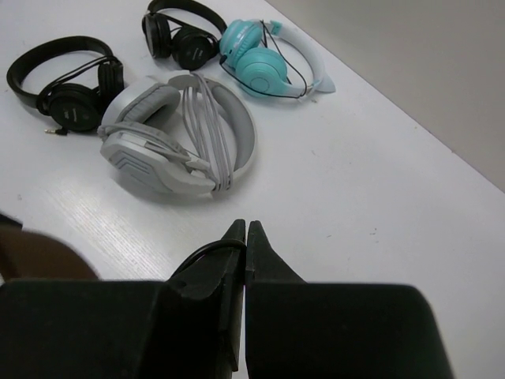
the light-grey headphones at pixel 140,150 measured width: 219 mm
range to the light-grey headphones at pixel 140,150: 365 mm
